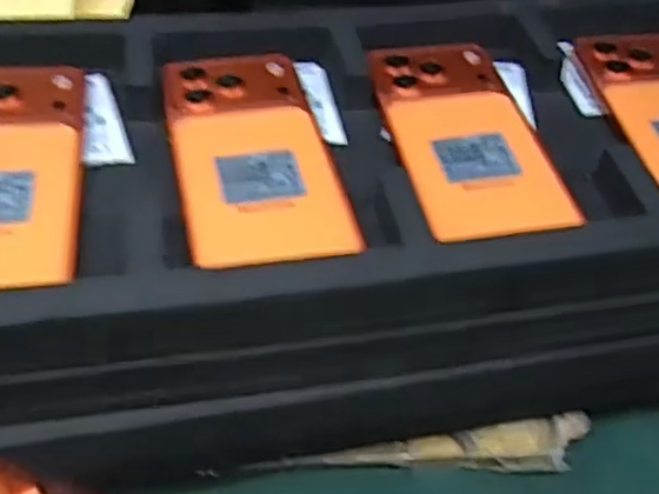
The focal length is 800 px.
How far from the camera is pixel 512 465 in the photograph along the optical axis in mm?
428

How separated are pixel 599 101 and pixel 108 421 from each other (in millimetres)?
310

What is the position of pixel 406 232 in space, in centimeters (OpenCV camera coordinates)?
(3.5, -0.7, 35.8)

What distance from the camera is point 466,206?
0.379 m

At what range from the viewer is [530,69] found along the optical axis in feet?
1.535

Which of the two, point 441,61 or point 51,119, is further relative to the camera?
point 441,61

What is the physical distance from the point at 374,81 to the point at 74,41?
0.165 meters

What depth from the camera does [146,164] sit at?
405 mm

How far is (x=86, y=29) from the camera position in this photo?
1.441 feet

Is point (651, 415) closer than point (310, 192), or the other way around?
point (310, 192)

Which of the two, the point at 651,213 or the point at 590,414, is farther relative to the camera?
the point at 590,414

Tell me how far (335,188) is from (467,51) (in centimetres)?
14.5

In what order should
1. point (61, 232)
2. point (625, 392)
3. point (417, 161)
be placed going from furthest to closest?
point (625, 392) → point (417, 161) → point (61, 232)

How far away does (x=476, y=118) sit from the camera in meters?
0.426

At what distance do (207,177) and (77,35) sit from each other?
0.408 feet

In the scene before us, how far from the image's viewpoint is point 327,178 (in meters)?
0.389

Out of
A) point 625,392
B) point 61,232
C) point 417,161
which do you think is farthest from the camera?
point 625,392

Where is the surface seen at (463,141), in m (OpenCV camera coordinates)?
(0.070, -0.055, 0.413)

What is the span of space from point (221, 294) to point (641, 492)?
26.8 cm

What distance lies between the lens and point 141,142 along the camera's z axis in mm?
414

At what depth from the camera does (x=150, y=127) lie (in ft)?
1.378

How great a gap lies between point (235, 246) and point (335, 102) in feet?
0.430

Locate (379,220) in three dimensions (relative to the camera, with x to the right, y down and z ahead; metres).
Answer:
(0.023, -0.012, 0.367)
